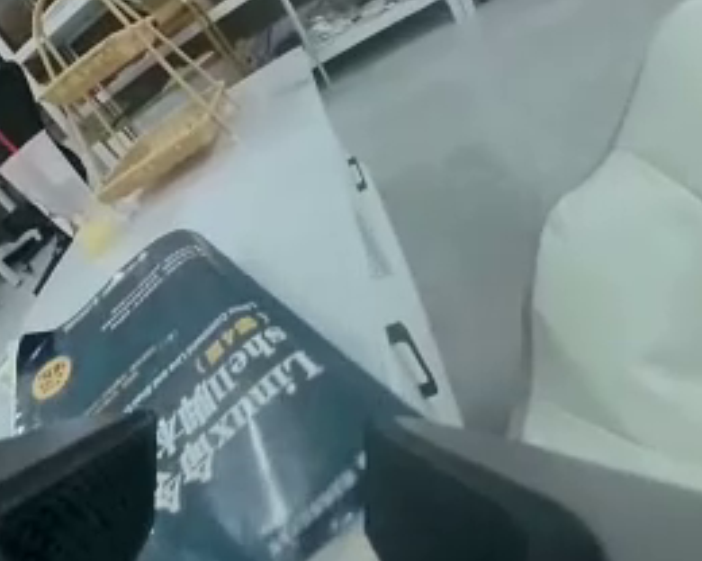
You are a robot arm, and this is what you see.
Compute the depth of the spot at pixel <241, 33> in camera coordinates.
Roughly 6.5 ft
Compute the depth of the spot at pixel <592, 1> in camera coordinates.
Roughly 4.1 ft
Compute the depth of the spot at pixel <414, 136> in camera coordinates.
Roughly 3.9 ft
Compute the depth of the spot at pixel <457, 87> in camera coordinates.
Roughly 4.2 ft
Compute the depth of the spot at pixel <341, 76> in camera coordinates.
Roughly 5.8 ft
Compute the depth of the spot at pixel <457, 79> in camera coordinates.
Roughly 4.3 ft
